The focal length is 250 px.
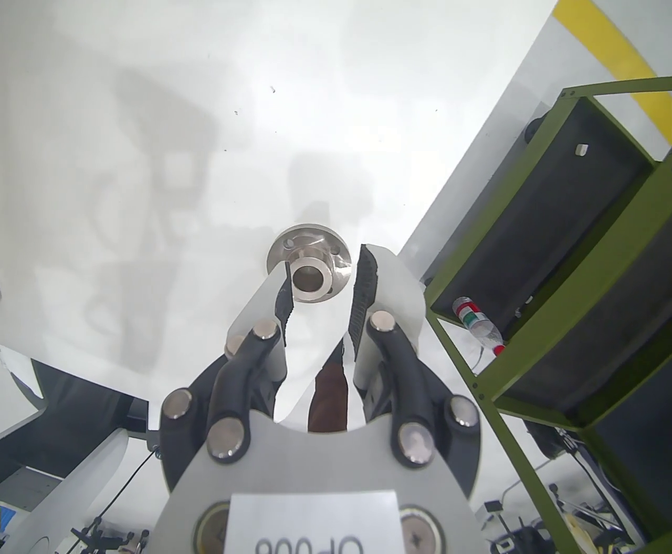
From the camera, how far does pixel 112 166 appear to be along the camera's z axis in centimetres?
14.1

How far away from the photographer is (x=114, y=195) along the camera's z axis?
0.489 ft

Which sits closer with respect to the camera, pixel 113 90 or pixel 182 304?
pixel 113 90

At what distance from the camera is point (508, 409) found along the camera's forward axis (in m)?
0.486

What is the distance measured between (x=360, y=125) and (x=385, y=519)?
5.99 inches

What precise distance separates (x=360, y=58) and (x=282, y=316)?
0.129 meters

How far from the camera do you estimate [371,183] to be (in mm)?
147

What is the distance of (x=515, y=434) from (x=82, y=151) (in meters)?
1.951

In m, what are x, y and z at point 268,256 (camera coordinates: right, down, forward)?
(-0.040, -0.007, 0.164)

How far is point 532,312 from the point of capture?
0.766 meters

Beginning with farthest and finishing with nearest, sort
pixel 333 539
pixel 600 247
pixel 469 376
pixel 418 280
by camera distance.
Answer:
pixel 418 280 → pixel 469 376 → pixel 600 247 → pixel 333 539

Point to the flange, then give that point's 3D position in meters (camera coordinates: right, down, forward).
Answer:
[306,239], at (-0.014, -0.016, 0.153)

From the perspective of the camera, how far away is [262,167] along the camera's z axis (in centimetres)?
14.3

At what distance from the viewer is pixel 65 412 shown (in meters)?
0.528

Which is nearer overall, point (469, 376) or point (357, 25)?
point (357, 25)

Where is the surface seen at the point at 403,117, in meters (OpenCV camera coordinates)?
(0.040, -0.079, 0.132)

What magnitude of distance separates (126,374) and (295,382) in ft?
0.510

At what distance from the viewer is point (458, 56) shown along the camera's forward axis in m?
0.119
